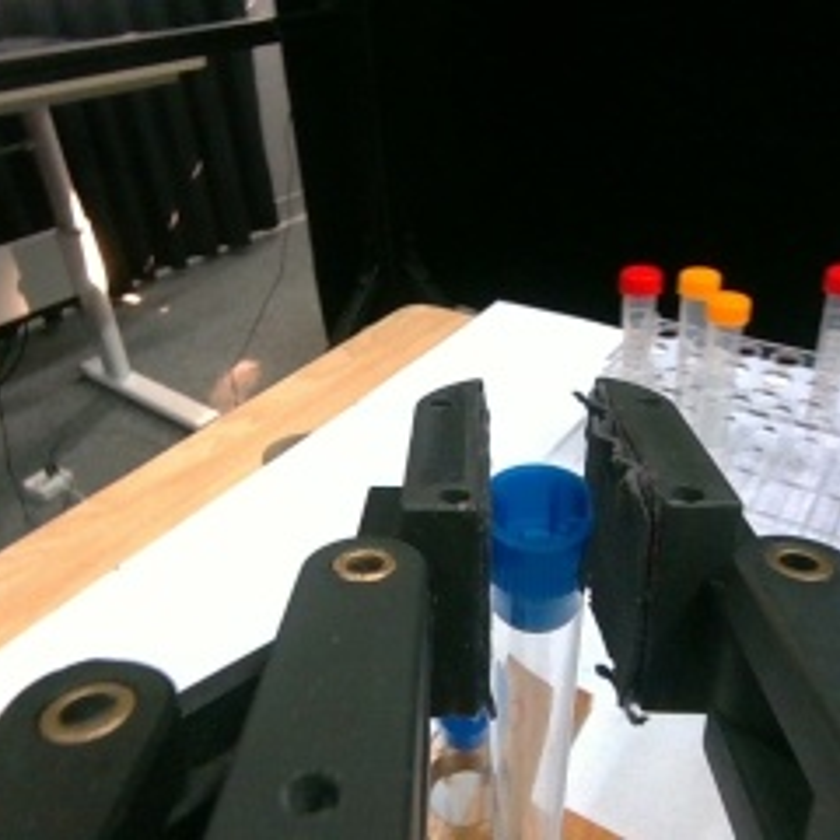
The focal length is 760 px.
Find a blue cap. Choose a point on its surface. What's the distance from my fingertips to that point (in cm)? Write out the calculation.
Where the fingertips would meet: pixel (535, 465), depth ≈ 11.2 cm
Blue cap: pixel (540, 495), depth ≈ 9.3 cm
Forward = object depth − fingertip depth = 9.3 − 11.2 = -1.9 cm
Right of the fingertips ≈ -0.1 cm
Down from the fingertips ≈ 0.2 cm
Total distance = √(forward² + right² + down²) = √((-1.9)² + (-0.1)² + 0.2²) = 1.9 cm
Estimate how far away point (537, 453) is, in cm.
48.8
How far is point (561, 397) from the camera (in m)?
0.55
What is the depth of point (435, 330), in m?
0.69
